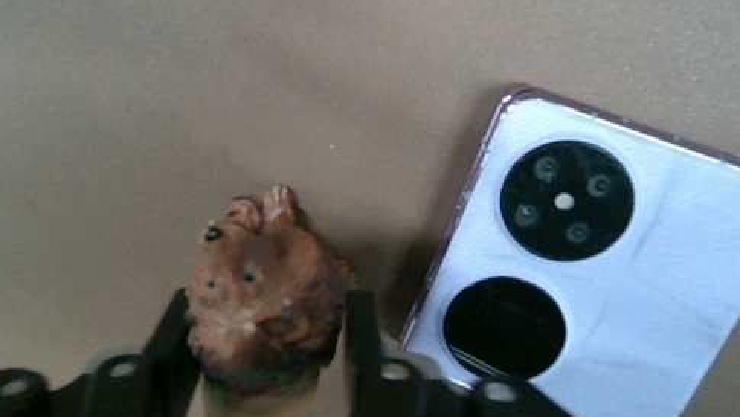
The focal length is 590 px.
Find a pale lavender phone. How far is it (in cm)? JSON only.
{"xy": [611, 281], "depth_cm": 14.8}
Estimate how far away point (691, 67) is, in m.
0.149
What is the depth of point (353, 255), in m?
0.178
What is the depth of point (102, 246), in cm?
19.6
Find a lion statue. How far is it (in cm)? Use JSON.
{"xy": [260, 294], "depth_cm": 11.7}
